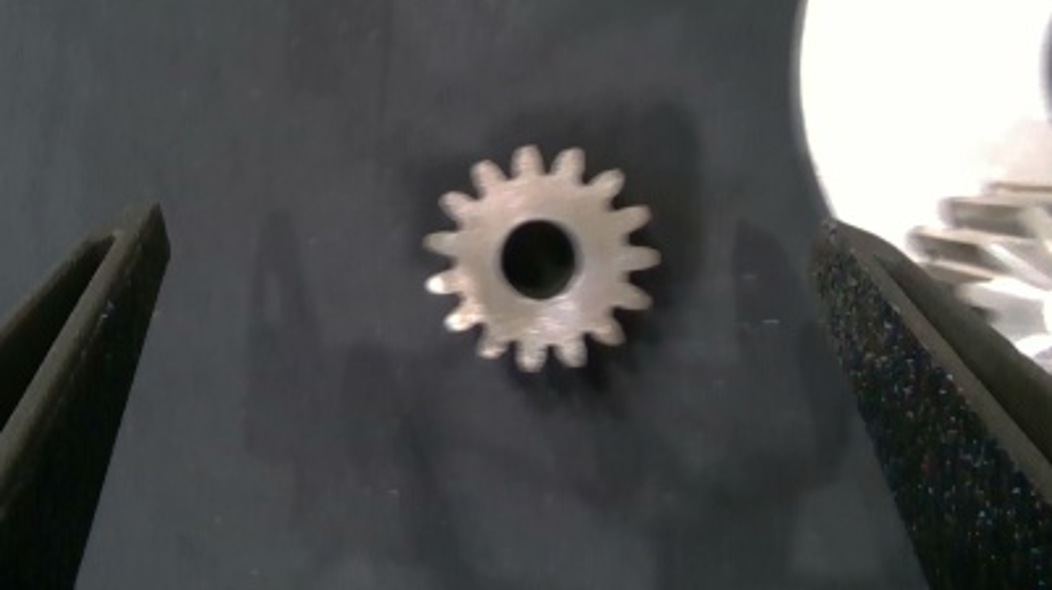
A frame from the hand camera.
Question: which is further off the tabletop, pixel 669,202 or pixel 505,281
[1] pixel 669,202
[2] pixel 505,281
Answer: 2

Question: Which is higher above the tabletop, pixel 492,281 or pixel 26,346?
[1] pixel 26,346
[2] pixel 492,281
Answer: 1

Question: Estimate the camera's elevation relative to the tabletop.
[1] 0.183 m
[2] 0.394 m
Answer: 1

